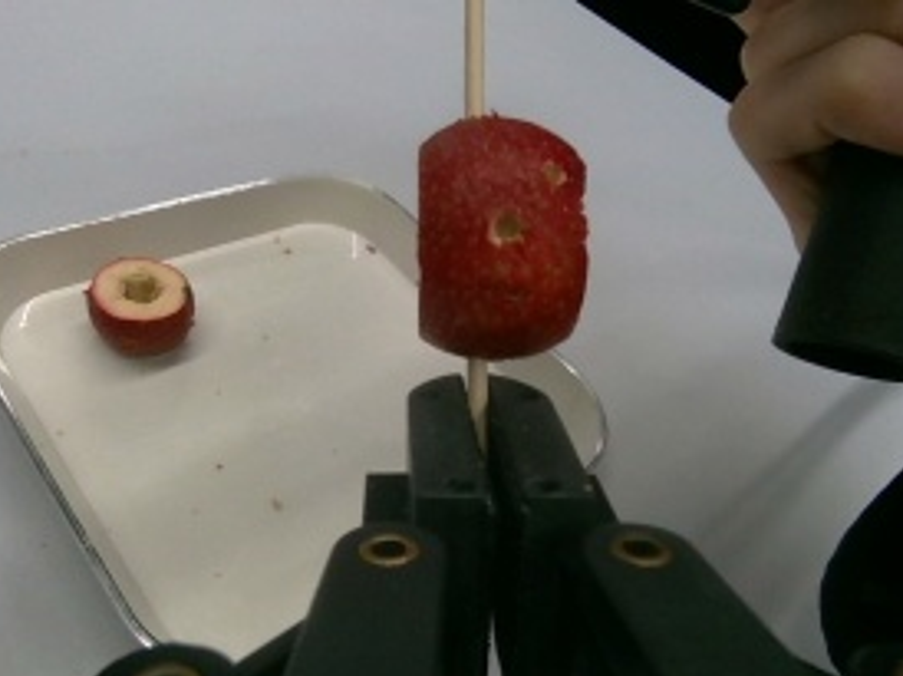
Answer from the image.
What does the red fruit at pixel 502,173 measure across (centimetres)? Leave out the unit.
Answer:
2.0
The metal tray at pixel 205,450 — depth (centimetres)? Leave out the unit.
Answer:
19.6
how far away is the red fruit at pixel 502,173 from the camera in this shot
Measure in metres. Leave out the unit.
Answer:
0.082
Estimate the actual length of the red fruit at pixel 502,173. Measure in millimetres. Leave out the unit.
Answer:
28
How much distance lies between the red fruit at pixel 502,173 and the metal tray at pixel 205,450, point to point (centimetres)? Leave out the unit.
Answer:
13.7
